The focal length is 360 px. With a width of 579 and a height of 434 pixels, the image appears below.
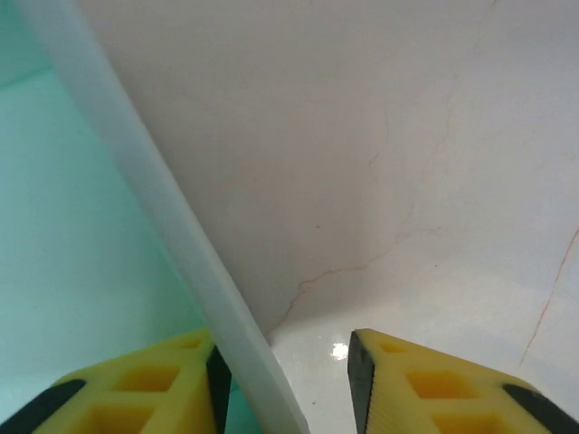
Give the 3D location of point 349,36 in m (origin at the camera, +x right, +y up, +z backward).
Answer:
(0.019, 0.055, -0.107)

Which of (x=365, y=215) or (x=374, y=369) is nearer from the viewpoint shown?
(x=374, y=369)

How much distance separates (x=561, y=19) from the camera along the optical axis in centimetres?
12.9

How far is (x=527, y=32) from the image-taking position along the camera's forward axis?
0.125 m

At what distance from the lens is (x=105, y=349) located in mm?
98

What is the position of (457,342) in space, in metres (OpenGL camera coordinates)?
(0.064, -0.047, -0.133)

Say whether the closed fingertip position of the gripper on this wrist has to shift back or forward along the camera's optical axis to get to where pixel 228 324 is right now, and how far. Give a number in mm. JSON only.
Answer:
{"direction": "back", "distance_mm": 28}

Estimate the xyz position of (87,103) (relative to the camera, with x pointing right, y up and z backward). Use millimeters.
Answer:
(-50, 29, -89)

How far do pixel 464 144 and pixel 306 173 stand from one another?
59 mm

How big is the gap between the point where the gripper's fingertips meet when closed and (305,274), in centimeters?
2.4

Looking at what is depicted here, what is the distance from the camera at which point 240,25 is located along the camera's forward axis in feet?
0.320

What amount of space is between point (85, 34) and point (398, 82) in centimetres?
9.0

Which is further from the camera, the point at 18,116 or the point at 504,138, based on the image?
the point at 504,138

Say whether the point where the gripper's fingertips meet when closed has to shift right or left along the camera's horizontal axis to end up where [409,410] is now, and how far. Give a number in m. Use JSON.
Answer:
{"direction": "right", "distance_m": 0.018}

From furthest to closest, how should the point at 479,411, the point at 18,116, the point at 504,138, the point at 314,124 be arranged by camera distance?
the point at 504,138 → the point at 314,124 → the point at 18,116 → the point at 479,411

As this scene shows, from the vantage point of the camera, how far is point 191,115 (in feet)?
0.317

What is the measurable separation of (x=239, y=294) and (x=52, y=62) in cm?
7.7

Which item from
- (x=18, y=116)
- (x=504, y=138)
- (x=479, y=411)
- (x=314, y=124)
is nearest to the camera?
(x=479, y=411)

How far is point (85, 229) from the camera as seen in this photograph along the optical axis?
0.301 ft

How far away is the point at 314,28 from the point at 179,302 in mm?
89

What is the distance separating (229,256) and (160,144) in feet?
0.120

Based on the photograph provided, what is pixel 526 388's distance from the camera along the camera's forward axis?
6.3 centimetres

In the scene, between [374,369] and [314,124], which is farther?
[314,124]

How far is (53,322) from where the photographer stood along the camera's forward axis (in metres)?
0.093

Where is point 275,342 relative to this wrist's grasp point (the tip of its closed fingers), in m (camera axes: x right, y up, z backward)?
(-0.005, -0.006, -0.018)

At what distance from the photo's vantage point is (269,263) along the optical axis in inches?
4.26

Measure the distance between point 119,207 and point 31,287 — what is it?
30mm
